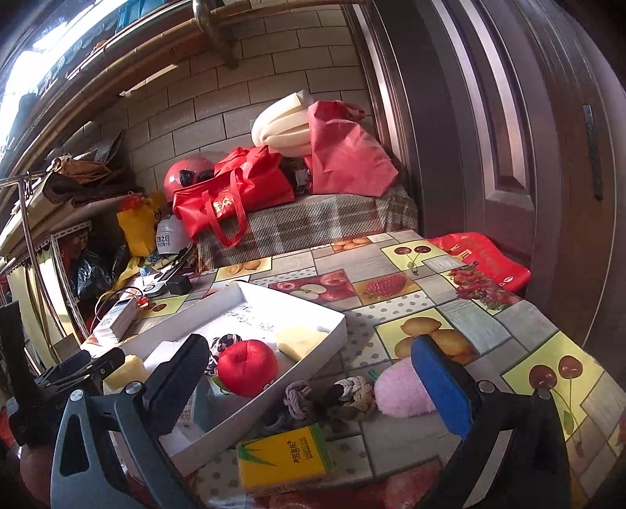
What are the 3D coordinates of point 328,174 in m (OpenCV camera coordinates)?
(0.051, -0.277, 0.701)

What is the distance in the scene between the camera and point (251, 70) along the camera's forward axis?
0.828 meters

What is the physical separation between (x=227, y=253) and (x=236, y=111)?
67.1 cm

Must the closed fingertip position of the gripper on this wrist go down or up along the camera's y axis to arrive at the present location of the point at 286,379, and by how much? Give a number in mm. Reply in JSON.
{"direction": "down", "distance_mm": 75}

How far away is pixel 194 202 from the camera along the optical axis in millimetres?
722

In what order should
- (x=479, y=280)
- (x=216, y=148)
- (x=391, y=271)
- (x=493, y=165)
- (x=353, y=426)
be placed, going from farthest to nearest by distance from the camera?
1. (x=216, y=148)
2. (x=493, y=165)
3. (x=391, y=271)
4. (x=479, y=280)
5. (x=353, y=426)

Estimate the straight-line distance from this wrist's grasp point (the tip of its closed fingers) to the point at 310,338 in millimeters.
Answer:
153

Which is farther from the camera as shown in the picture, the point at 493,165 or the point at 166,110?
the point at 166,110

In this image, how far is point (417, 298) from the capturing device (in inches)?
14.05

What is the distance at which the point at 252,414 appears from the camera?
19.1 centimetres

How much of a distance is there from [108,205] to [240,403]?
1.042 meters

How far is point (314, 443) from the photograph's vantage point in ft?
0.507

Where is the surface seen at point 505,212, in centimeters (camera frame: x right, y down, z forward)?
(55.5, -15.5, 51.6)

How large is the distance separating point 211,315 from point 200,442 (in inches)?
11.29

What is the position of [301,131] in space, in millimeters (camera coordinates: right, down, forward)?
(-32, -453, 727)

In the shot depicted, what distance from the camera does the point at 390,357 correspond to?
0.265 meters

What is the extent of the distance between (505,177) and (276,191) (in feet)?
2.300

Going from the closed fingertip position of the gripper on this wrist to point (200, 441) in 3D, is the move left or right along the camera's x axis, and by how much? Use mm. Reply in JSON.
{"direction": "left", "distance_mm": 95}

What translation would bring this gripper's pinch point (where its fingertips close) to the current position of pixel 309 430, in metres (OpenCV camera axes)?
(-0.003, 0.101, 0.041)

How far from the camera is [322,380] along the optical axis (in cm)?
25.3

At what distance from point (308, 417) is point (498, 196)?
730 mm

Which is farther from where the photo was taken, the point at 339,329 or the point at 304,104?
the point at 304,104

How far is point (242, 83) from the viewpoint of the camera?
85.0 cm

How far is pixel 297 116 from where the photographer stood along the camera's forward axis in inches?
27.06

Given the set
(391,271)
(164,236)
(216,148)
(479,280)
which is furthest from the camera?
(216,148)

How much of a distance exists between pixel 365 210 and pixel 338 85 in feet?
2.226

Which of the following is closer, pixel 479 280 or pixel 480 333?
pixel 480 333
